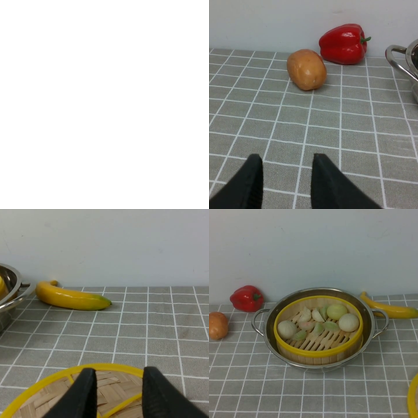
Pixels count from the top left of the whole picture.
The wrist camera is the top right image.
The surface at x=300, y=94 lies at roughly 41.7 cm from the camera.
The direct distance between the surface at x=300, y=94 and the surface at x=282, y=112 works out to 5.4 cm.
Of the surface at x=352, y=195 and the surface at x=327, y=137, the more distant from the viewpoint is the surface at x=327, y=137.
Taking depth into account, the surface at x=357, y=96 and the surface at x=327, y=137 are 11.1 cm apart.
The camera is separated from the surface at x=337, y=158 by 31.5 cm.
